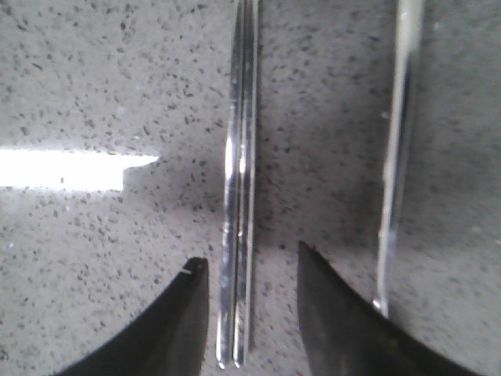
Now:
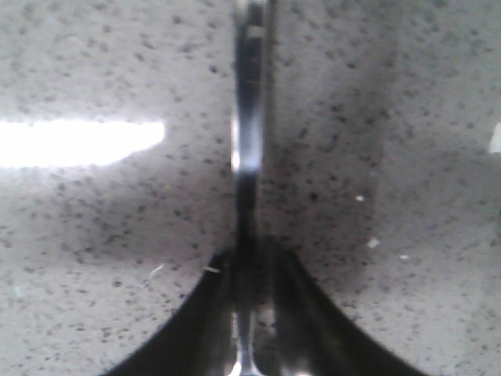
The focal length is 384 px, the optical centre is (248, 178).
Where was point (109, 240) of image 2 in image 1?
[282, 210]
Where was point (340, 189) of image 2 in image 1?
[453, 182]
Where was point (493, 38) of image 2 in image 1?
out of view
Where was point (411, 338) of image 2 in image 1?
[497, 309]
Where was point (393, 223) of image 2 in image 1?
[490, 211]
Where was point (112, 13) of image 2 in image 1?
[314, 52]
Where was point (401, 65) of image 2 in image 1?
out of view
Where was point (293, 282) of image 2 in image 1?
on the gripper
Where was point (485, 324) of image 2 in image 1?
out of view
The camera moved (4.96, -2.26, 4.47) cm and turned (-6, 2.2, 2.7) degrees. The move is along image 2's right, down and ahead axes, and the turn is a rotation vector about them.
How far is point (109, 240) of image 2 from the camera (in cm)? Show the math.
Same point in image 1: (282, 210)
Lens distortion: small
Without the rotation = (282, 210) rotated by (6, -2.2, -2.7) degrees = (268, 168)
Parallax in x = 268 - 109 = 159 px
Pixels from centre = 268 - 248 = 20 px
Depth = (focal length * move right - pixels from centre * move ahead) / parallax = (384 * 4.96 - 20 * 4.47) / 159 = (1904.64 - 89.4) / 159 = 1815.24 / 159 = 11.4 cm
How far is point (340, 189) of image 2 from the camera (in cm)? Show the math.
Same point in image 1: (453, 182)
Lens distortion: small
Without the rotation = (453, 182) rotated by (6, -2.2, -2.7) degrees = (435, 133)
Parallax in x = 435 - 340 = 95 px
Pixels from centre = 435 - 248 = 187 px
Depth = (focal length * move right - pixels from centre * move ahead) / parallax = (384 * 4.96 - 187 * 4.47) / 95 = (1904.64 - 835.89) / 95 = 1068.75 / 95 = 11.2 cm
